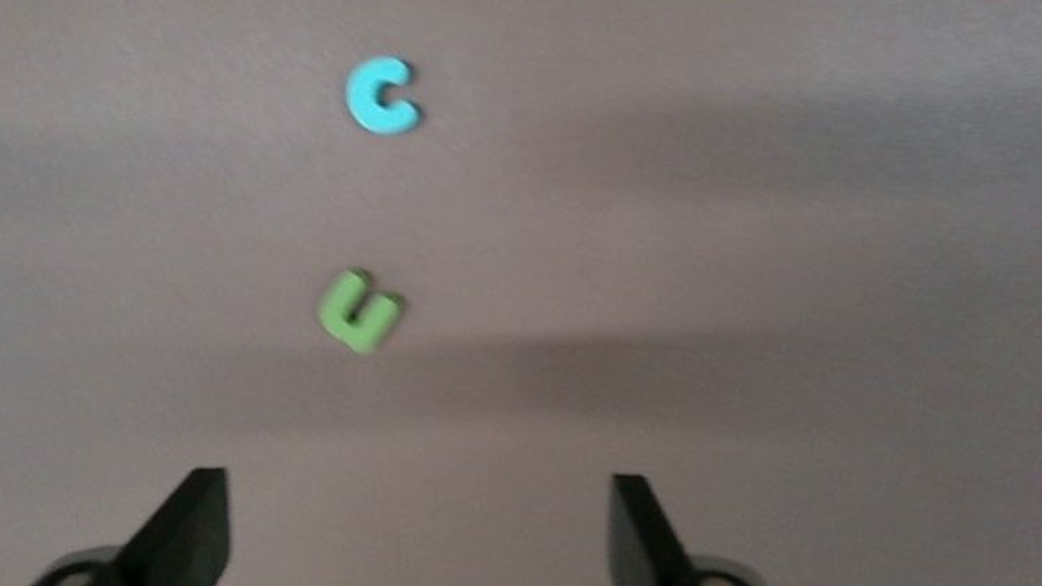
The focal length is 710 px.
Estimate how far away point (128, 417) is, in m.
0.279
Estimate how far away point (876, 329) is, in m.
0.242
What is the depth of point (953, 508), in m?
0.249
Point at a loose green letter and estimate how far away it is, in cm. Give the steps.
Position in the image: (362, 313)
Endpoints: (327, 288), (389, 333)
Size in pixels = √((389 - 327)² + (333 - 288)²) = 77 px
Actual size ≈ 2.8 cm
Distance = focal length × actual size / size in pixels = 710 × 2.8 / 77 = 25.8 cm
